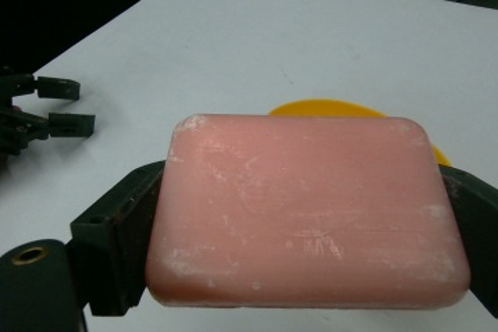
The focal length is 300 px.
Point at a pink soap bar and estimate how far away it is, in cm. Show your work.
Position in the image: (305, 221)
Edges: (158, 210), (453, 213)
Span in pixels = √((453 − 158)² + (213 − 210)²) = 295 px
Real span ≈ 7.2 cm
Depth = focal length × real span / span in pixels = 300 × 7.2 / 295 = 7.3 cm
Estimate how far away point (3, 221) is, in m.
0.276
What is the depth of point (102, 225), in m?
0.062
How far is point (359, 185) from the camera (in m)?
0.076
